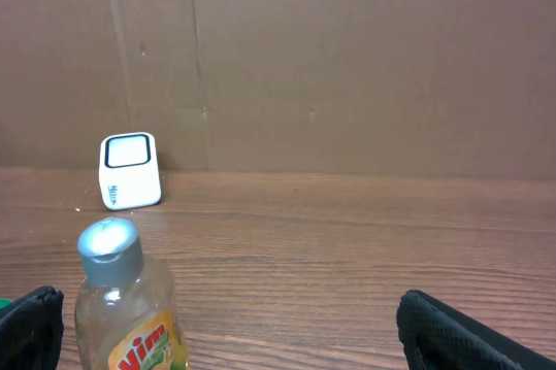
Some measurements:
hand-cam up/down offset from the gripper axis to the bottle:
down: 0.078 metres
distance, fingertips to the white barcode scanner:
0.449 metres
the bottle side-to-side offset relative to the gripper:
left: 0.058 metres
